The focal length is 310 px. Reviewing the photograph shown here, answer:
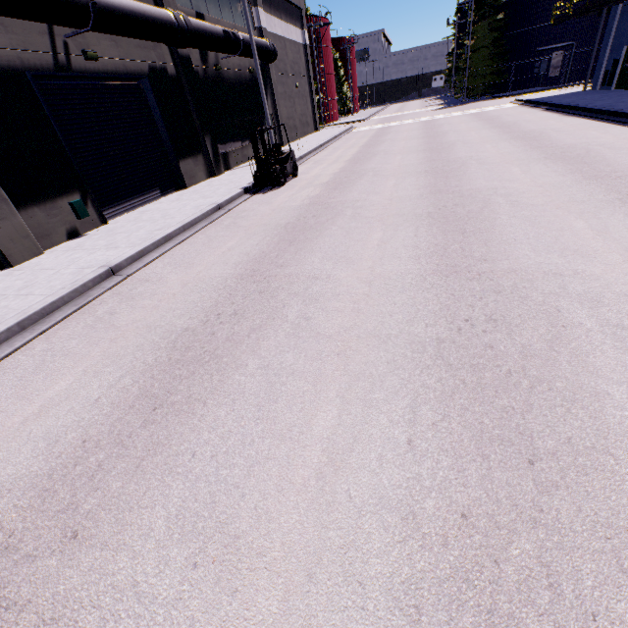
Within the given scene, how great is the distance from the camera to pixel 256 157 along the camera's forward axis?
1280 cm

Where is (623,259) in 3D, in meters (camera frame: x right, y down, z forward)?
(4.63, -0.81, 4.70)

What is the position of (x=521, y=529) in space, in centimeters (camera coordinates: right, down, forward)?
(142, 148, 215)

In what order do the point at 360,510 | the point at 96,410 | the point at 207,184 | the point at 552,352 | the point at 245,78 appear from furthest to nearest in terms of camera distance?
1. the point at 245,78
2. the point at 207,184
3. the point at 96,410
4. the point at 552,352
5. the point at 360,510

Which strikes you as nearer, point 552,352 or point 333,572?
point 333,572

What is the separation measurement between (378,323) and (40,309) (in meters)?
6.29

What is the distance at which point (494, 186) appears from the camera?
868 centimetres

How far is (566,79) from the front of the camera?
37031mm

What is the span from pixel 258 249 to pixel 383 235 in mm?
2917

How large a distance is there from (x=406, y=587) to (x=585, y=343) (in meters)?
3.12

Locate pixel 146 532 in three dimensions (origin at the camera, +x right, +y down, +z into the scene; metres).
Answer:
(-1.34, 1.75, 2.52)

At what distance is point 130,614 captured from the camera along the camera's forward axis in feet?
6.89

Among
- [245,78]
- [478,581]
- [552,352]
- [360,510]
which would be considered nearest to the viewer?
[478,581]

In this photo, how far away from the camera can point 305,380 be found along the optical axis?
3652 millimetres

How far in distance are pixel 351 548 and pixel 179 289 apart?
5481 millimetres

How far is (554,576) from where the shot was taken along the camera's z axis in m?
1.93

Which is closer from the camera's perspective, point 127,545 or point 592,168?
point 127,545

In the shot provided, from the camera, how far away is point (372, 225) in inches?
302

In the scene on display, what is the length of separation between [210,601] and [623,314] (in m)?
5.03

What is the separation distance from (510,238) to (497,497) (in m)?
5.03

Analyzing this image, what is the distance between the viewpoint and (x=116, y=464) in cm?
310

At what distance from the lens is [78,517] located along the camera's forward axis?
271 centimetres

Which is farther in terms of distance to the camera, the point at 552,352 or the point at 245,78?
the point at 245,78
